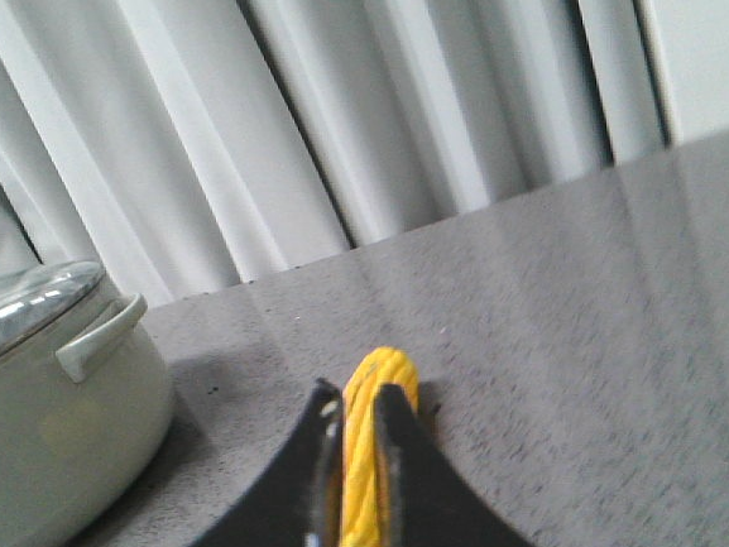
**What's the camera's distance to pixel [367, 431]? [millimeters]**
319 mm

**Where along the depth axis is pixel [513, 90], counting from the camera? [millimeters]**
681 mm

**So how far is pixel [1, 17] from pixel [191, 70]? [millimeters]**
219 mm

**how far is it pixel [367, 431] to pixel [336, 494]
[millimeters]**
213 mm

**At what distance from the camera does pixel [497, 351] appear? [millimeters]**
424 mm

